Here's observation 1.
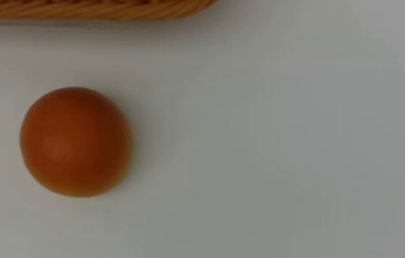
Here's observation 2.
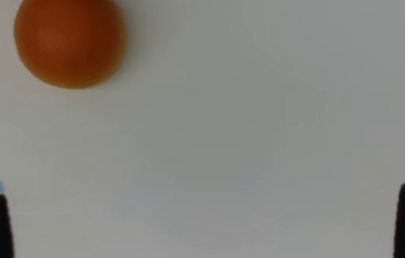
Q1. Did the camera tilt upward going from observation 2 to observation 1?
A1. yes

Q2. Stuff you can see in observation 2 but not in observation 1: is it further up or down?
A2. down

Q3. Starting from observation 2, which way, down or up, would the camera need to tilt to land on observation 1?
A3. up

